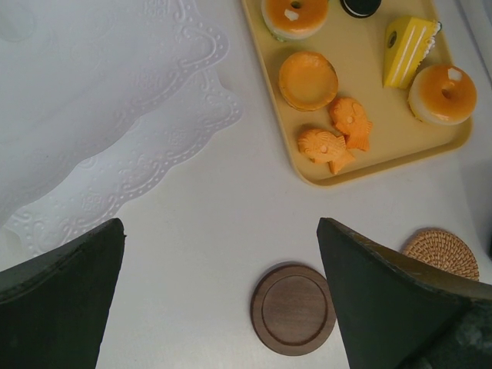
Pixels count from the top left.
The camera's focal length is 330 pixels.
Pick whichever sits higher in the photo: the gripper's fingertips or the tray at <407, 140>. the tray at <407, 140>
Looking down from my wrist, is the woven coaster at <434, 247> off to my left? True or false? false
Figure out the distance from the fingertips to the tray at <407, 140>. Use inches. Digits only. 12.4
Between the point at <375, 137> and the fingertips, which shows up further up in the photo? the point at <375, 137>
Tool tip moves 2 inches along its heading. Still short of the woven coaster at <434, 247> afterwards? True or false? true
